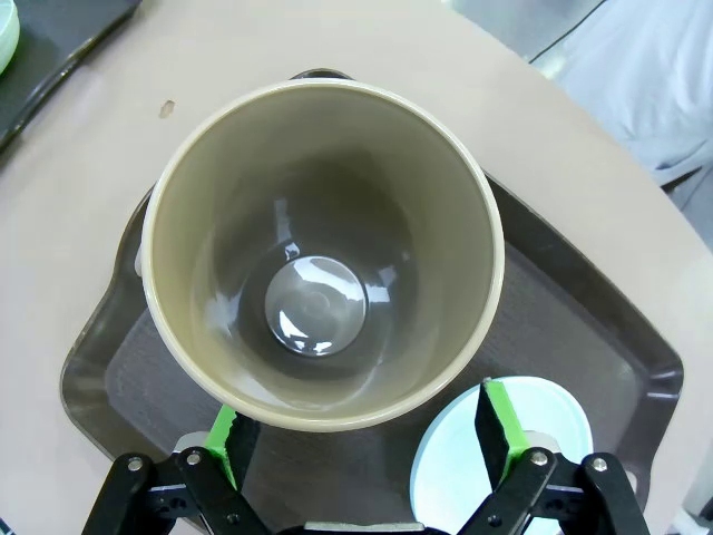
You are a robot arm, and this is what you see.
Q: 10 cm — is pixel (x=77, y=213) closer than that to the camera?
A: no
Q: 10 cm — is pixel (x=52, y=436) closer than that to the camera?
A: no
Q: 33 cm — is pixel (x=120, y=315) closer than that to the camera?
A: yes
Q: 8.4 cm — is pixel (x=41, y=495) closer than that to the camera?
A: no
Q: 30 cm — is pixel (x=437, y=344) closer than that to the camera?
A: yes
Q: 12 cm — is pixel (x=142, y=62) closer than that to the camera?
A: no
